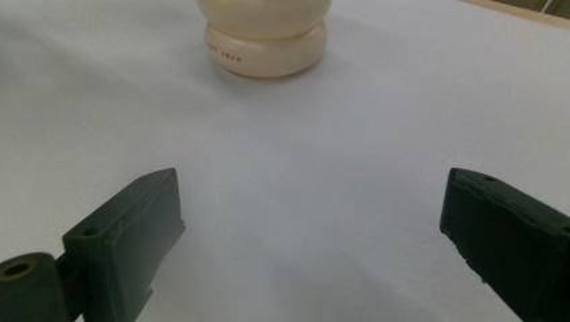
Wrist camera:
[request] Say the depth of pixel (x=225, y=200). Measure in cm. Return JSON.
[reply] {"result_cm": 15.5}
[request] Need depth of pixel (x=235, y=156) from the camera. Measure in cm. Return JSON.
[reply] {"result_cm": 17.7}
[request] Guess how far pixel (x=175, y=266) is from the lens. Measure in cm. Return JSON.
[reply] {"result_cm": 13.1}
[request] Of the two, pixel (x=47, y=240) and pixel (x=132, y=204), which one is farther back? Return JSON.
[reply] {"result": "pixel (x=47, y=240)"}
